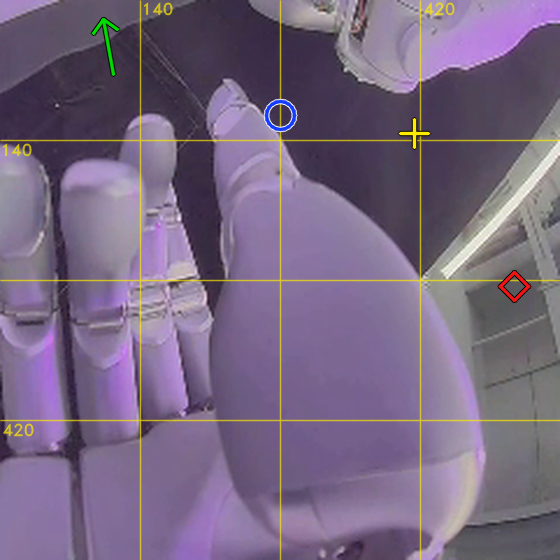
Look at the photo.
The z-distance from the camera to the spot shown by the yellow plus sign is 999 millimetres.
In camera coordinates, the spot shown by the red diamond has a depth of 2428 millimetres.
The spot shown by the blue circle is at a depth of 978 millimetres.
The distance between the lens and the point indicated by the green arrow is 231 millimetres.
